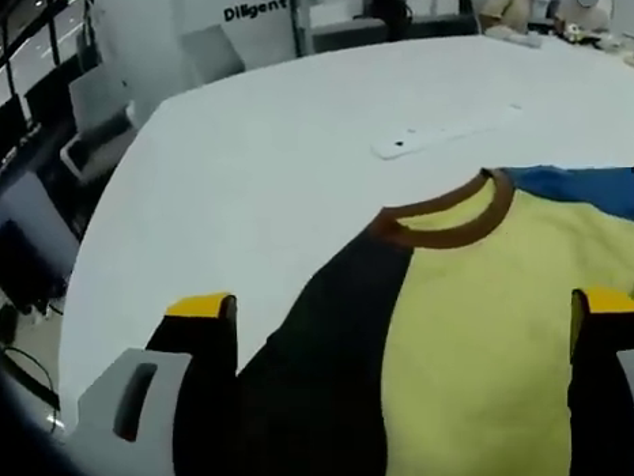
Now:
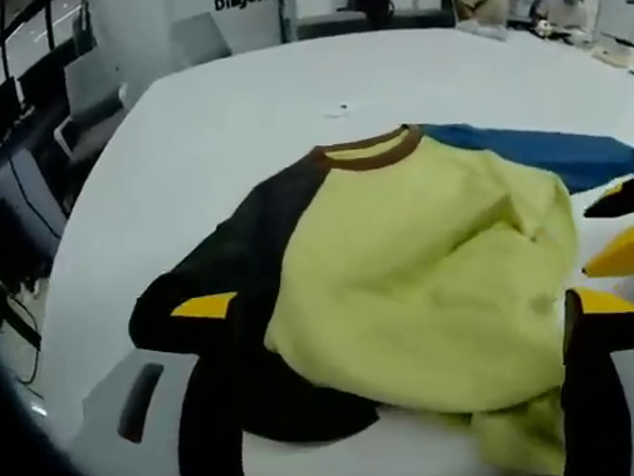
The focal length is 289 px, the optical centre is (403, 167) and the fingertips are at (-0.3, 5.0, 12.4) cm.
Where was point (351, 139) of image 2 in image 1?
[419, 186]
